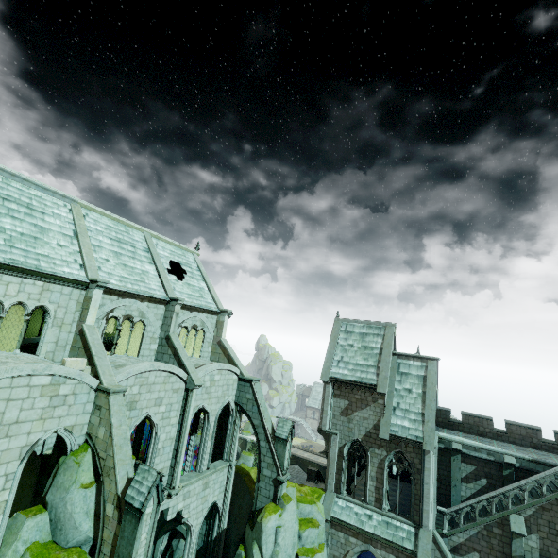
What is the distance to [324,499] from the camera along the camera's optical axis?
23955mm

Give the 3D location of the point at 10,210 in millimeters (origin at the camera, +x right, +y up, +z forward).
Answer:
(-14531, 3724, 16495)

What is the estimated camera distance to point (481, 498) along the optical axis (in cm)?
2038

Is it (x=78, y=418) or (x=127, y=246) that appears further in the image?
(x=127, y=246)

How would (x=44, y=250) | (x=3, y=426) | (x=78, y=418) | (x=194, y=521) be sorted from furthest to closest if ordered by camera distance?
1. (x=194, y=521)
2. (x=44, y=250)
3. (x=78, y=418)
4. (x=3, y=426)

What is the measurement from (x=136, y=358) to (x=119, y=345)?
1077 cm

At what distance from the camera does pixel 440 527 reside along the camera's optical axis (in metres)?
21.2

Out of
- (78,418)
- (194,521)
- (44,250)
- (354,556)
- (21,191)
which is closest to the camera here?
(78,418)

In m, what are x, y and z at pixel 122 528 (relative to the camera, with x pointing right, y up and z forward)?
(-6.00, -9.57, 11.85)

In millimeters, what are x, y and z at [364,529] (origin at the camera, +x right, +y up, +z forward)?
(6194, -17991, 21983)

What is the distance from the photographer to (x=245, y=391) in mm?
24085

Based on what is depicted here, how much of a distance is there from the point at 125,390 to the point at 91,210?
554 inches

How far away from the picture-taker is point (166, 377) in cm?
1843

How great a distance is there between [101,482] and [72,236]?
13.7 m

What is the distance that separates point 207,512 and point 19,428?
14.8 metres

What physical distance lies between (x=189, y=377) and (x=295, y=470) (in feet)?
159

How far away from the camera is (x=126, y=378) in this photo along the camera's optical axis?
52.8ft

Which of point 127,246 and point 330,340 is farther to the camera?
point 330,340

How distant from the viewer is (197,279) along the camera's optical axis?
2821 cm

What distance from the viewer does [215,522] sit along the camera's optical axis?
2266cm

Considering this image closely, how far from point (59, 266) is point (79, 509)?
11.5m

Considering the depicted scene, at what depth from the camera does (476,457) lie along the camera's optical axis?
2303cm
